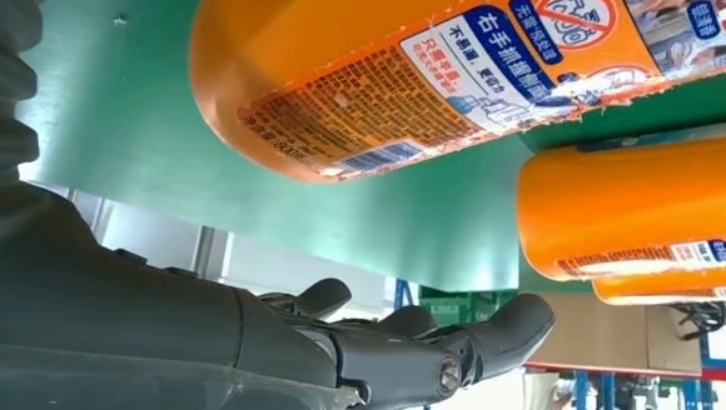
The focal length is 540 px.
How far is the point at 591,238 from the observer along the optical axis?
276mm

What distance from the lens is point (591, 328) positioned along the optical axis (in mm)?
719

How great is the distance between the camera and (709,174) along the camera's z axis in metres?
0.238

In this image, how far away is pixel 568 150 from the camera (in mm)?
293

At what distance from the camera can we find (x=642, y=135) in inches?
10.83

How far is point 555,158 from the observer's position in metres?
0.295

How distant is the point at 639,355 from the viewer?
2.255ft

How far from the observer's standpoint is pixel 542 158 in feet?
0.991

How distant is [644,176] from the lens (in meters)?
0.256
